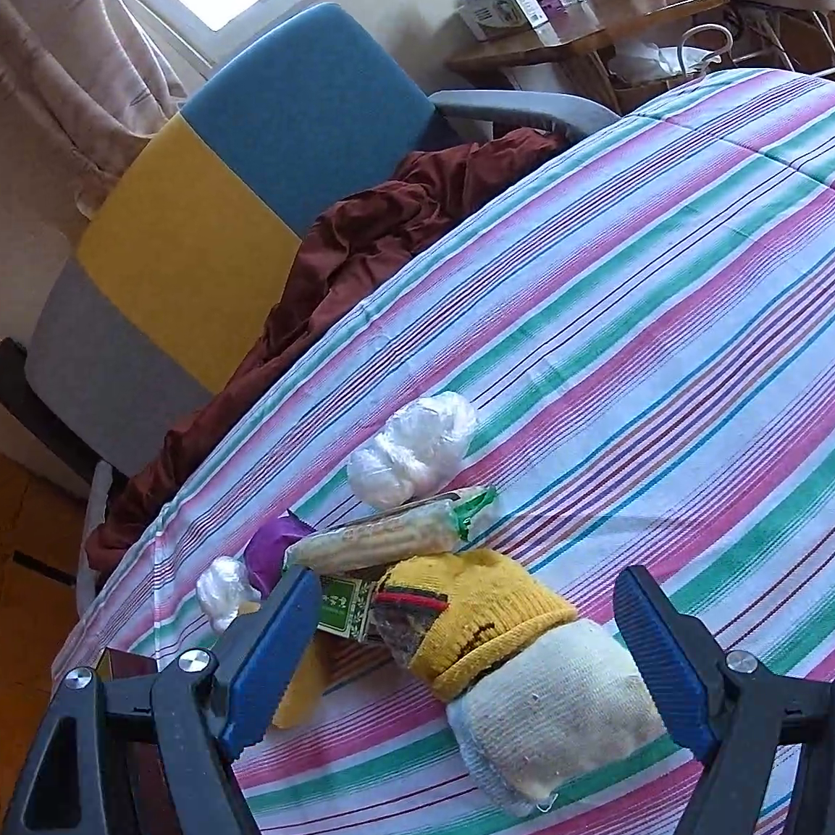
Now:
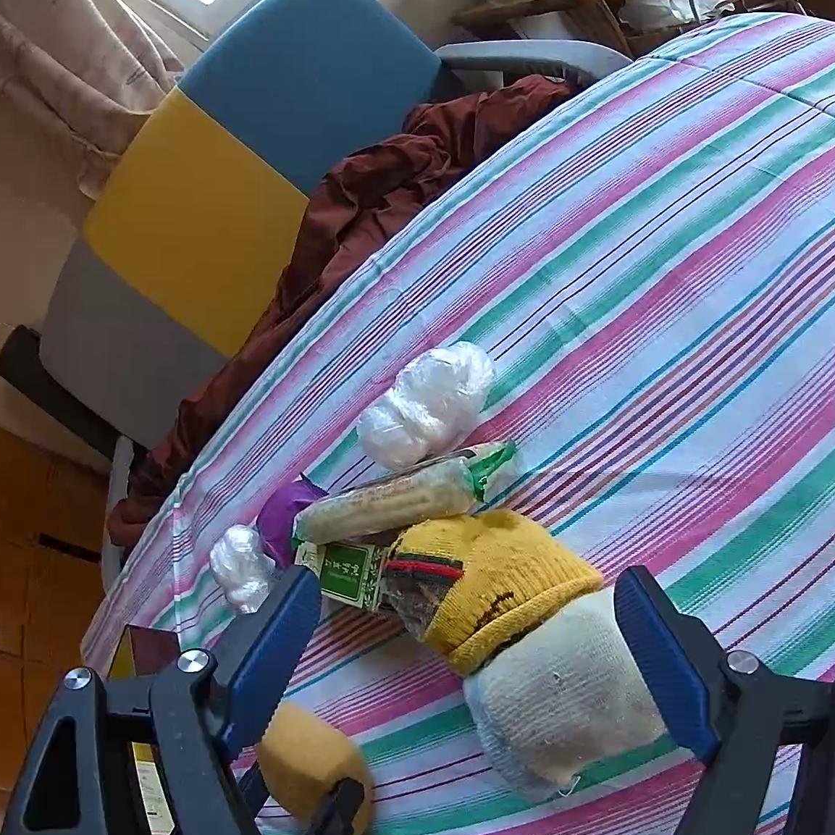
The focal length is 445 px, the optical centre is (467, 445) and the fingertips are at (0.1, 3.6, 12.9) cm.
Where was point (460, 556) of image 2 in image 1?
[445, 590]
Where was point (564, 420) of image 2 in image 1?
[541, 467]
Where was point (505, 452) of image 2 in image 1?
[487, 496]
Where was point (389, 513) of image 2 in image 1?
[377, 550]
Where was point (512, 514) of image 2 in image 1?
[492, 553]
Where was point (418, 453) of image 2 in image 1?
[404, 495]
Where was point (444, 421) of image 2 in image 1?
[430, 465]
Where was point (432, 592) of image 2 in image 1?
[419, 622]
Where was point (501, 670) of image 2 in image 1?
[483, 693]
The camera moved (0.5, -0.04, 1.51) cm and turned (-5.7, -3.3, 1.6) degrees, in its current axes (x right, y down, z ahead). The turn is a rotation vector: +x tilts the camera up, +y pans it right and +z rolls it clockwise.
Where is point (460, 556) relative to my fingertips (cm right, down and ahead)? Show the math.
Match in image 1: (445, 590)
Lens distortion: small
Without the rotation = (445, 590) rotated by (5.7, 3.3, -1.6) degrees = (474, 542)
Parallax in x = 474 − 460 = 14 px
Pixels from centre = 474 − 467 = 7 px
Depth = (focal length × move right − pixels from centre × move ahead) ÷ parallax = (445 × 0.5 − 7 × 1.51) ÷ 14 = (222.5 − 10.57) ÷ 14 = 211.93 ÷ 14 = 15.1 cm
Right of the camera = (x − centre x) × depth ÷ focal length = (460 − 467) × 15.1 ÷ 445 = -0.2 cm
Down from the camera = (y − centre y) × depth ÷ focal length = (556 − 445) × 15.1 ÷ 445 = 3.8 cm
From the fingertips = (right, down, depth) − fingertips = (-0.2, 3.8, 15.1) − (0.1, 3.6, 12.9) = (-0.3, 0.2, 2.2) cm
Would closing now pinch that exact spot? no
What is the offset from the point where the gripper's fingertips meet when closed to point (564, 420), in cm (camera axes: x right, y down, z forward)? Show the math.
Match in image 1: (541, 467)
Lens distortion: small
Without the rotation = (541, 467) rotated by (5.7, 3.3, -1.6) degrees = (568, 420)
Parallax in x = 568 − 564 = 4 px, too small to triangulate
Estimated depth ≈ 19.8 cm
Right of the camera = (x − centre x) × depth ÷ focal length = (564 − 467) × 19.8 ÷ 445 = 4.3 cm
Down from the camera = (y − centre y) × depth ÷ focal length = (420 − 445) × 19.8 ÷ 445 = -1.1 cm
From the fingertips = (right, down, depth) − fingertips = (4.3, -1.1, 19.8) − (0.1, 3.6, 12.9) = (4.2, -4.7, 6.9) cm
Would closing now pinch that exact spot? no
